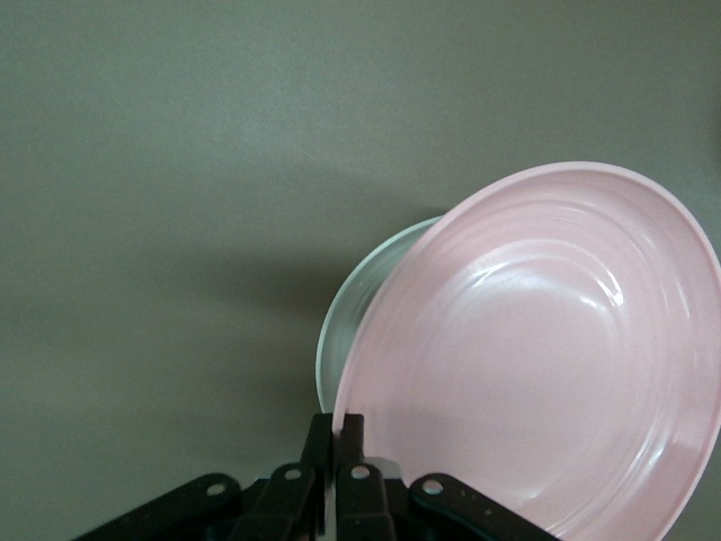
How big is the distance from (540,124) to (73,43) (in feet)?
0.923

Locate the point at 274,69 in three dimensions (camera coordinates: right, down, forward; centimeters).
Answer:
(-5.3, -12.2, 25.8)

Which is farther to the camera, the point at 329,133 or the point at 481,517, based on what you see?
the point at 329,133

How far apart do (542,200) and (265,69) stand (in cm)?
18.0

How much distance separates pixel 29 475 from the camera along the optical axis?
0.289 metres

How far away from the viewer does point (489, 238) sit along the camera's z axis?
17.5 centimetres

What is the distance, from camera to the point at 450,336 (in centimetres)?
17.7

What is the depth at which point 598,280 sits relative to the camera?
0.193 meters

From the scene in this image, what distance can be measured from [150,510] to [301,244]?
0.630 ft

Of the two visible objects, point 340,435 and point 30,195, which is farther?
point 30,195

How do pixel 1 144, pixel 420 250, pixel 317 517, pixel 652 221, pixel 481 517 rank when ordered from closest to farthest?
pixel 481 517 → pixel 317 517 → pixel 420 250 → pixel 652 221 → pixel 1 144

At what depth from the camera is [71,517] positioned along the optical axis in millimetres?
297

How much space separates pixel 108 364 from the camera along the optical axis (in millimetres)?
281

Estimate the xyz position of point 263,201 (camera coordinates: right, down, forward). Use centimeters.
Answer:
(-6.3, -4.6, 27.1)

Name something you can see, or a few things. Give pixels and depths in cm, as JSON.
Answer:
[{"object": "beige plate", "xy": [347, 316], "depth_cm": 27.0}]

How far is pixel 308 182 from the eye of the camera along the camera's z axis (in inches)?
10.68

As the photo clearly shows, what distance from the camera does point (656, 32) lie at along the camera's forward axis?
274mm

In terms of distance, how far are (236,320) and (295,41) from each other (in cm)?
17.5
